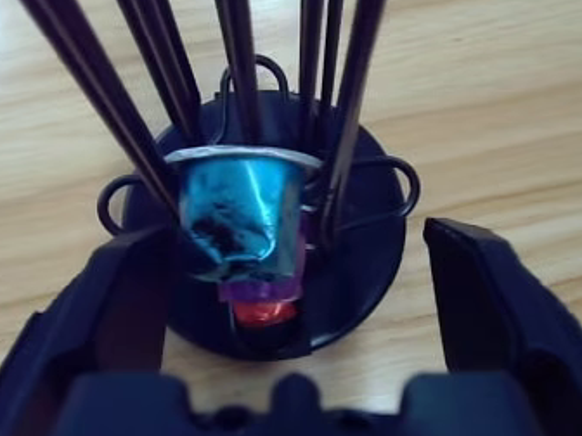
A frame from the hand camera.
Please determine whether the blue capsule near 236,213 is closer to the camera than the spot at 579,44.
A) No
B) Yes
B) Yes
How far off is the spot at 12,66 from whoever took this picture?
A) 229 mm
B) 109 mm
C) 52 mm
A) 229 mm
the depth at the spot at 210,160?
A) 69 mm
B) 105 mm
B) 105 mm
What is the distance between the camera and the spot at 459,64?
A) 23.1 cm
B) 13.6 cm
A) 23.1 cm
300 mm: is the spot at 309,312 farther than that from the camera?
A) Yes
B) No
B) No
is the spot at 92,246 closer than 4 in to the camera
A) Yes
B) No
B) No
